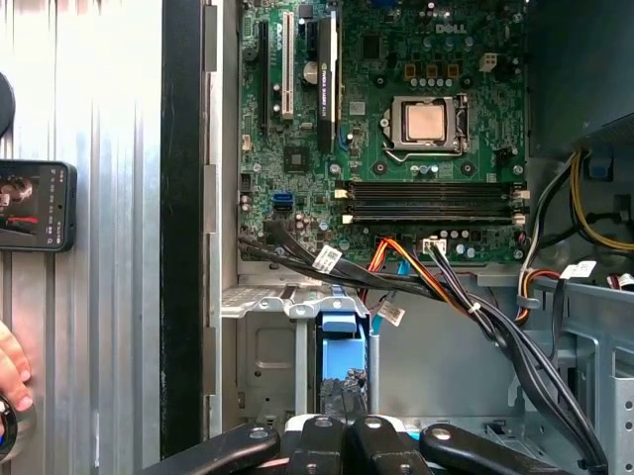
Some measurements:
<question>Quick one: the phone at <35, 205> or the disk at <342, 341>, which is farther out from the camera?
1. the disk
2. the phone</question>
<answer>2. the phone</answer>
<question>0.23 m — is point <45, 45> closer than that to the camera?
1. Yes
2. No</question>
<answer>2. No</answer>
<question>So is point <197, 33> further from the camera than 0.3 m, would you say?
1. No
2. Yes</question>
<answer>1. No</answer>
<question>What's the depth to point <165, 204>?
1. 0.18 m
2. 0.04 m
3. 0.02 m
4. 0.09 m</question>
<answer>1. 0.18 m</answer>
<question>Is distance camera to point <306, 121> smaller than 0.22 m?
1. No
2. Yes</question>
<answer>1. No</answer>
